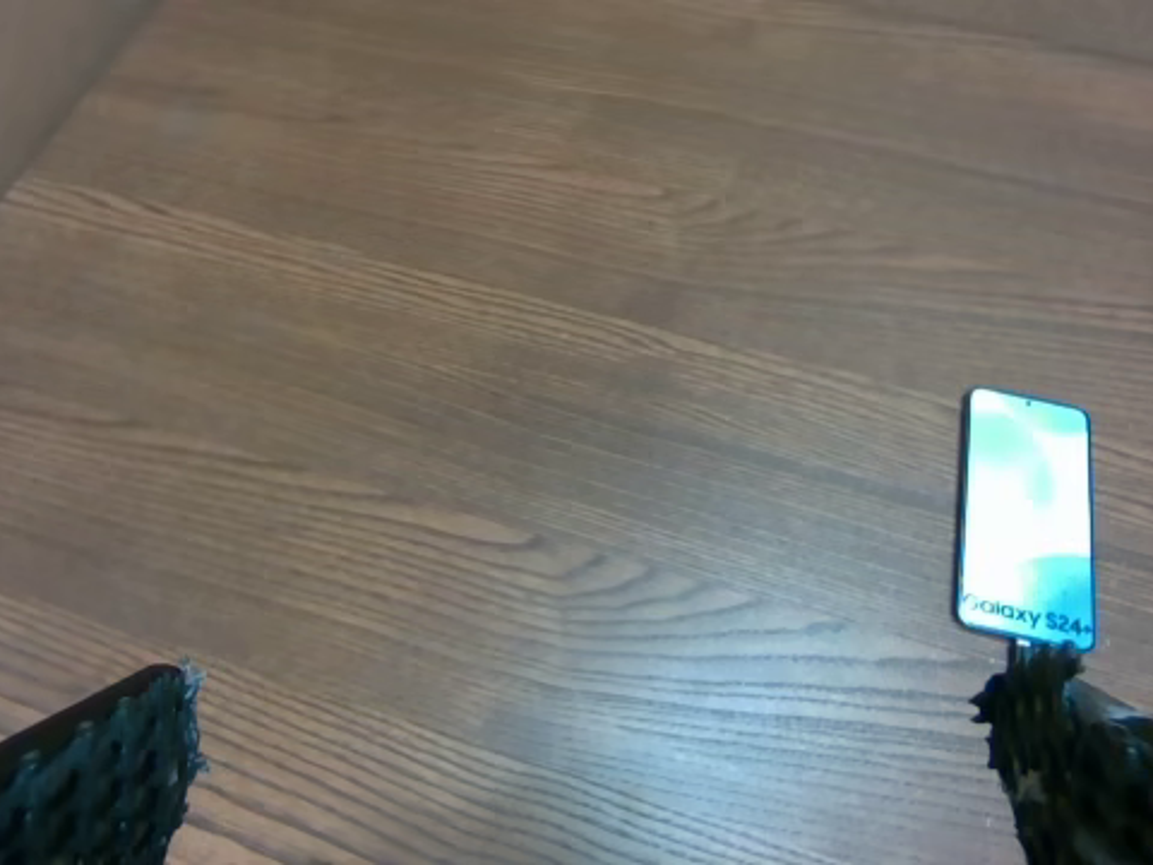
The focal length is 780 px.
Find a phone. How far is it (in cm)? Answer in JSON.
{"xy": [1029, 479], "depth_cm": 47.5}
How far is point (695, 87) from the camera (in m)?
0.626
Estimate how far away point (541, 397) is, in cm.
50.2
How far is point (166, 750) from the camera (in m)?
0.090
